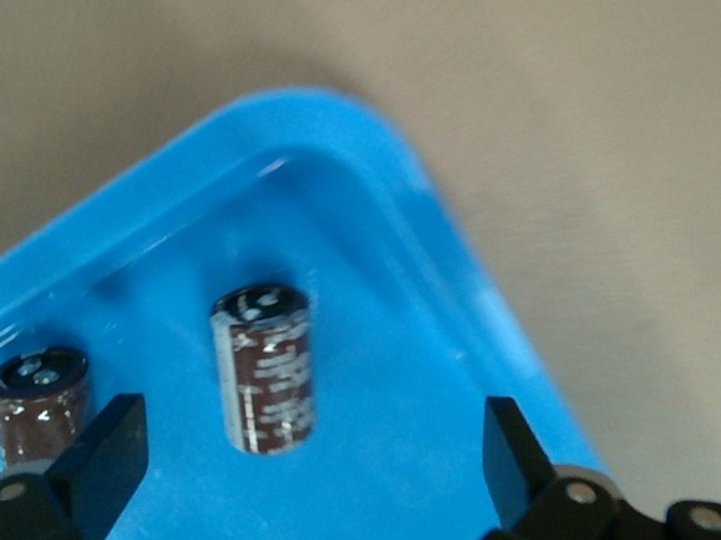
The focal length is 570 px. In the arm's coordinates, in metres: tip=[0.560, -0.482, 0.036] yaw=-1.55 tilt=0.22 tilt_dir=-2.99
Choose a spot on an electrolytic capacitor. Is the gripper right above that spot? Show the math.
Electrolytic capacitor: pixel (264, 368)
Where the gripper would land: (317, 377)
Offset right in the picture ≈ -0.015 m
Offset up in the picture ≈ 0.013 m
Picture right, in the arm's axes = (cos(yaw), sin(yaw)) = (cos(-1.55), sin(-1.55)) = (0.021, -1.000)
Picture up, in the arm's axes = (-sin(yaw), cos(yaw)) = (1.000, 0.021)
Move = offset right × picture right + offset up × picture up = -0.015 × (0.021, -1.000) + 0.013 × (1.000, 0.021) = (0.013, 0.015) m
Goal = tip + move = (0.560, -0.482) + (0.013, 0.015) = (0.573, -0.467) m
Distance to move = √(0.013² + 0.015²) = 0.01985 m
Lined up (within 0.02 m)? 0.01985 < 0.02, so yes
